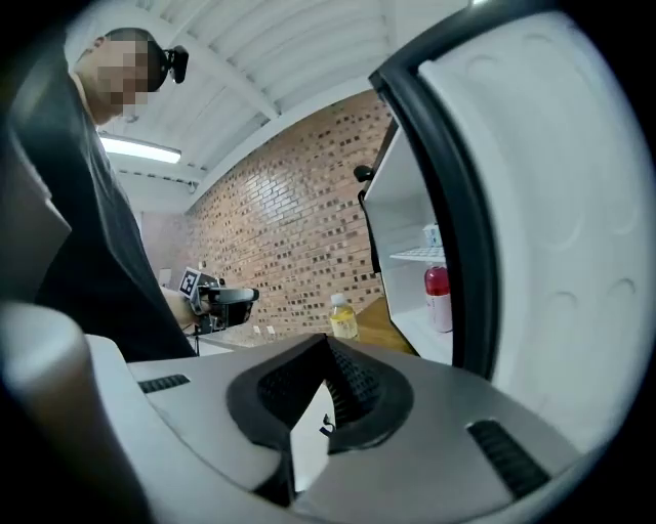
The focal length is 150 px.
### what is distance of the point at 217,135 to the camera
A) 2.3 m B) 5.9 m C) 3.7 m D) 1.4 m
D) 1.4 m

### How far back from the lens is the point at 431,237?
A) 0.2 m B) 0.4 m
B) 0.4 m

### Is the point at 319,251 in excess of 0.6 m from the lens?
A) No B) Yes
B) Yes

### depth from camera for the point at 195,238
A) 2.1 m B) 10.2 m C) 4.7 m
A) 2.1 m

